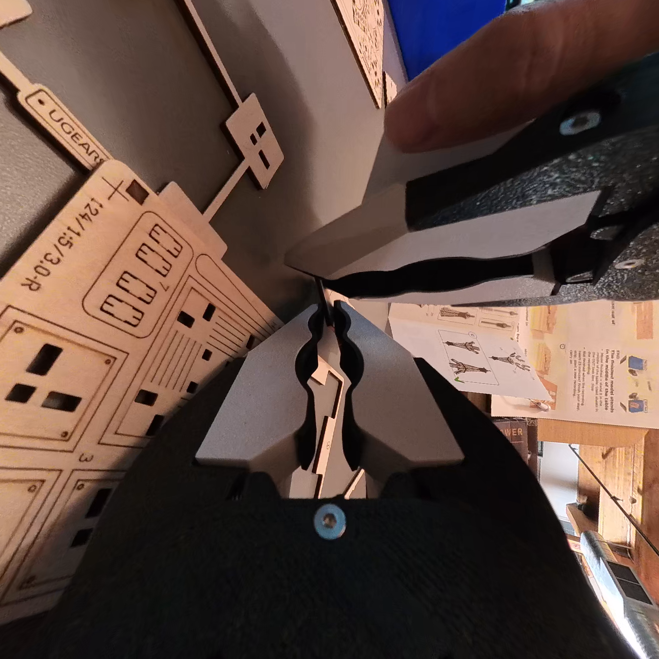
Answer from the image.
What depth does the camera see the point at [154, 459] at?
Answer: 64 millimeters
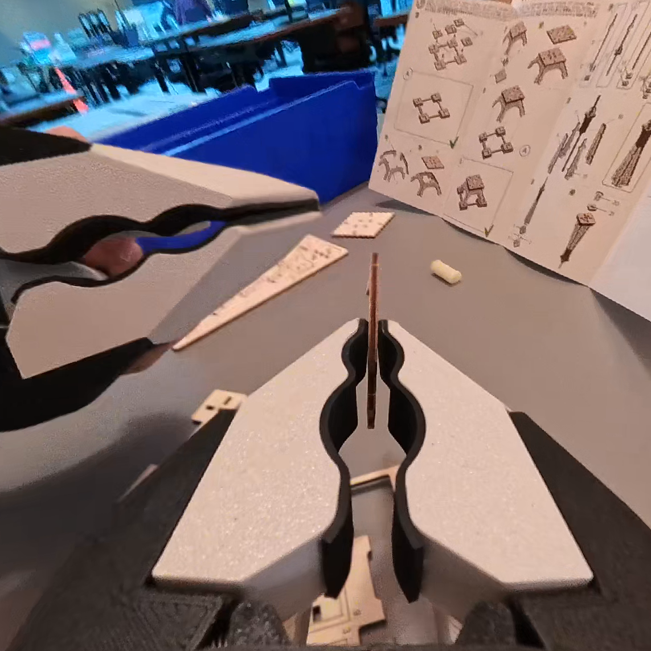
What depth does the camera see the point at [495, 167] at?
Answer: 357 millimeters
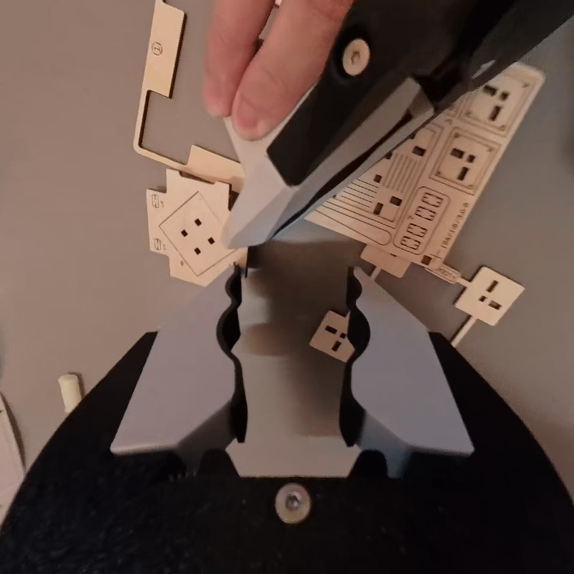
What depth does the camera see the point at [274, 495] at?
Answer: 49 millimeters
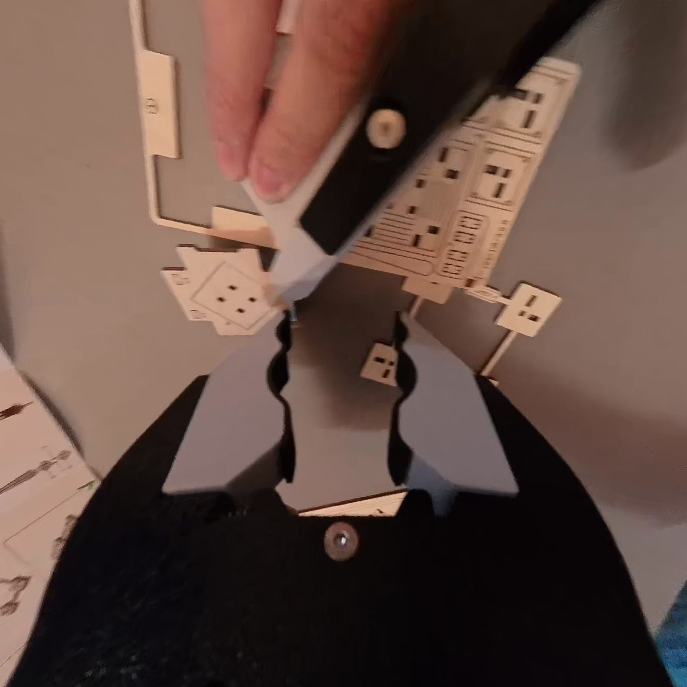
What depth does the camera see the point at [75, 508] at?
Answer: 210 millimeters
